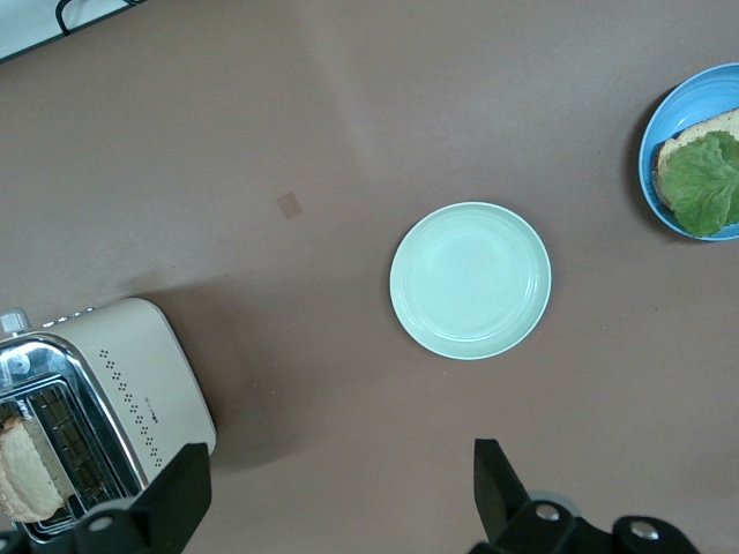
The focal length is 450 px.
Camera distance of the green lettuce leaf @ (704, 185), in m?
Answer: The camera is 0.506 meters from the green lettuce leaf @ (704, 185).
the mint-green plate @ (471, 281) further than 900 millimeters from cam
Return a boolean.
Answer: False
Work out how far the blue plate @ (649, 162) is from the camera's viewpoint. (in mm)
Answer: The depth is 534 millimeters.
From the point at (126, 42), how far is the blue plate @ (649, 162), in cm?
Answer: Approximately 65.1 centimeters.
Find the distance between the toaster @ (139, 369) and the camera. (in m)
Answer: Estimated at 0.499 meters.
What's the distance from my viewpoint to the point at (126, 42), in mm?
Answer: About 541 millimeters from the camera.
